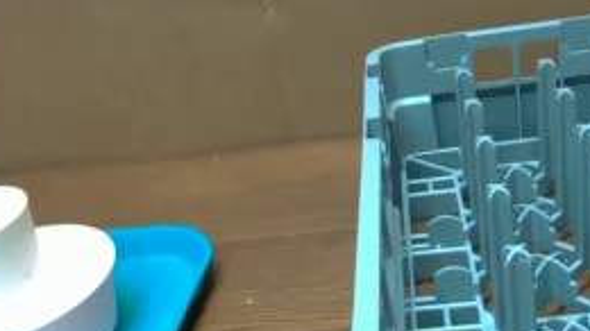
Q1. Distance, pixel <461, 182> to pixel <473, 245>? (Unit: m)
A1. 0.062 m

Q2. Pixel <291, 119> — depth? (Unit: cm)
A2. 64.3 cm

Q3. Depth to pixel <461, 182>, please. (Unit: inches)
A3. 19.2 in

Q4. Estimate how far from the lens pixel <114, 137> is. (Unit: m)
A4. 0.683 m

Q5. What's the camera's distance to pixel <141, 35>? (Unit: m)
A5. 0.630 m

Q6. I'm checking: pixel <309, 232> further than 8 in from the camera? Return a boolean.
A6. true

